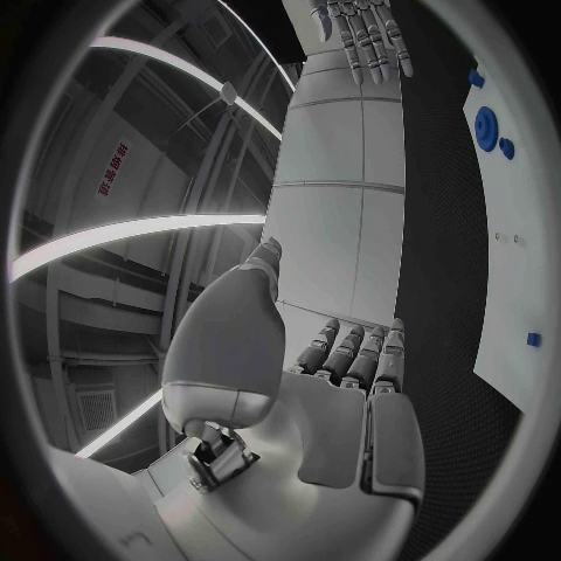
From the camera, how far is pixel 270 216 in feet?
4.393

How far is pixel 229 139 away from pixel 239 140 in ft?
0.790

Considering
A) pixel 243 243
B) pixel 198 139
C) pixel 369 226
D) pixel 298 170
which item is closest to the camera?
pixel 369 226

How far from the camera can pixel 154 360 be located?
1.864 metres

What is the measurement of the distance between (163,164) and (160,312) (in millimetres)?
1712

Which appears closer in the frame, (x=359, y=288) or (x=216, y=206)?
(x=359, y=288)

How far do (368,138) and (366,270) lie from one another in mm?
902

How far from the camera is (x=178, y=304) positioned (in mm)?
1823

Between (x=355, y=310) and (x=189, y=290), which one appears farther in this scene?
(x=189, y=290)

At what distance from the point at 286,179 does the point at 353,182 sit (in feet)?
1.961

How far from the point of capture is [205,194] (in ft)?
6.399

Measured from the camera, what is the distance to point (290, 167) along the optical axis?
1329mm

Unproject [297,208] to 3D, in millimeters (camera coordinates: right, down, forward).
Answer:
(112, -489, 1250)

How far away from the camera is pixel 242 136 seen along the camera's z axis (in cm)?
213.0

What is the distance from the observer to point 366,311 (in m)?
0.947

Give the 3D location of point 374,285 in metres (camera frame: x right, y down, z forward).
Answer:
(0.593, 0.017, 0.937)

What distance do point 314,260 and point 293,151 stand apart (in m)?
0.905

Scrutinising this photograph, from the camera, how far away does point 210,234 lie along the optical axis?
91.29 inches

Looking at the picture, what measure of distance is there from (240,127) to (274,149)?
137.4 cm

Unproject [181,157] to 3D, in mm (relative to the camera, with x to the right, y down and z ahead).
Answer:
(-1539, -1511, 1805)

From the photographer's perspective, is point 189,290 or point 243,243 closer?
point 189,290

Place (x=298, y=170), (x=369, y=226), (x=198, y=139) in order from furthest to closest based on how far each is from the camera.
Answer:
(x=198, y=139), (x=298, y=170), (x=369, y=226)

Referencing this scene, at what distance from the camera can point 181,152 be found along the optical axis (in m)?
1.785
